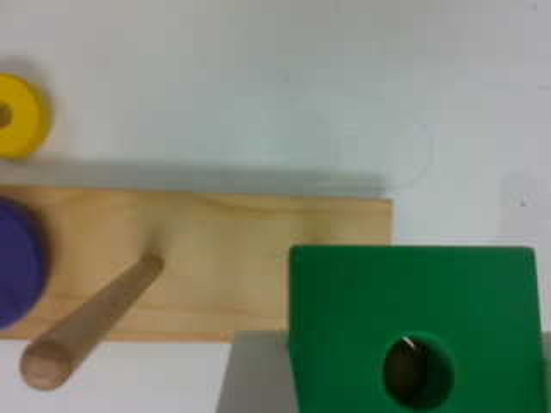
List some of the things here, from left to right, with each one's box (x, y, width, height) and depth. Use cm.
yellow ring: [0, 74, 52, 84]; 29.9 cm
purple round disc: [0, 196, 50, 134]; 28.1 cm
wooden peg board: [0, 186, 393, 156]; 30.4 cm

